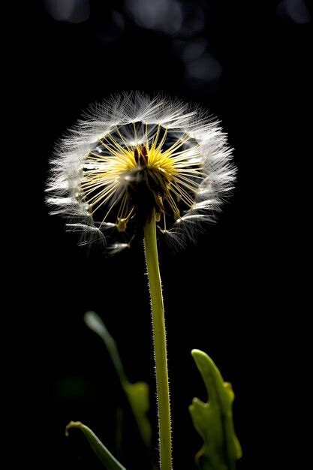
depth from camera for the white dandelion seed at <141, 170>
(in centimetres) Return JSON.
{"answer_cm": 17.9}
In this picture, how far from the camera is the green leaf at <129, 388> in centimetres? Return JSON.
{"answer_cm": 20.9}
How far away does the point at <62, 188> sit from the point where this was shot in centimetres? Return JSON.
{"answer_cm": 19.3}
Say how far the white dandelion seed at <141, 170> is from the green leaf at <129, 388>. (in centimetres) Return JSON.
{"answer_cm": 6.3}
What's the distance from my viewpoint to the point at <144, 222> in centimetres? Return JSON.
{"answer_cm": 17.5}
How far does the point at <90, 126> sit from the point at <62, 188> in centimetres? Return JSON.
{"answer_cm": 1.8}
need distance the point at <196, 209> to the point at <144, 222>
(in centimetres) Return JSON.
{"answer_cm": 2.3}
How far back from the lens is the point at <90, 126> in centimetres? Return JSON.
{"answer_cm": 19.8}
